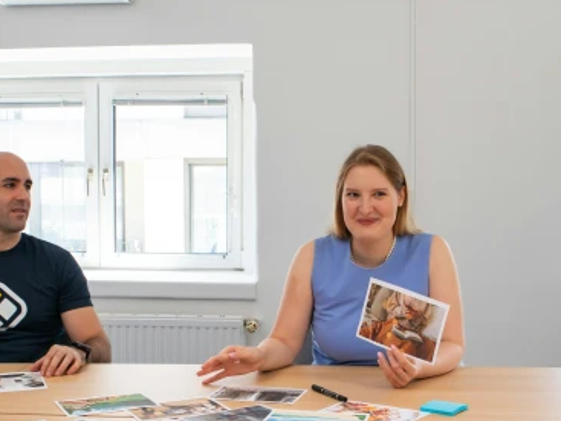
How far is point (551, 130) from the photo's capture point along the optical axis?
140 inches

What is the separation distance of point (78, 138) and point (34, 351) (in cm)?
178

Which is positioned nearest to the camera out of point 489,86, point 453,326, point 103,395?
point 103,395

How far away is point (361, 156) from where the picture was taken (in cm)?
247

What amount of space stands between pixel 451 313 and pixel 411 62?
5.13 ft

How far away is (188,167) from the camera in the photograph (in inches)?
161

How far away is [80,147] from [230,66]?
0.89 m

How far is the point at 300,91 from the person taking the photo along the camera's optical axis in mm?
3625

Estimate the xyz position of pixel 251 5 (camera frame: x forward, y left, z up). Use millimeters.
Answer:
(3651, 131, 918)

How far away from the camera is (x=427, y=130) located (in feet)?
11.7

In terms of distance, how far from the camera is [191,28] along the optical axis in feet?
12.1

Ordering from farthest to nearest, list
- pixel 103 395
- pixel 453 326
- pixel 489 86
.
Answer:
pixel 489 86, pixel 453 326, pixel 103 395

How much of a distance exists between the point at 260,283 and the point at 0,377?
167 centimetres

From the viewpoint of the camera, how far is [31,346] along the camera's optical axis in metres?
2.60

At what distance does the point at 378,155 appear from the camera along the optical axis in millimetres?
2464

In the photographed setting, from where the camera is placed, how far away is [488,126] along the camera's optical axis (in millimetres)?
3565

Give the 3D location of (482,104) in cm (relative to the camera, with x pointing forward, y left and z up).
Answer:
(356, -89, 46)

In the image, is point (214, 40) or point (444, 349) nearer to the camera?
point (444, 349)

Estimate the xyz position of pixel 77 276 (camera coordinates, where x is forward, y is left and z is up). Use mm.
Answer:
(2667, 682, -221)

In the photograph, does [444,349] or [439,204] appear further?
[439,204]

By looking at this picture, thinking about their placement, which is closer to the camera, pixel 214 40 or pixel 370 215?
pixel 370 215

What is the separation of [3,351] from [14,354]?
1.4 inches

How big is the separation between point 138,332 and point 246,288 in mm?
553
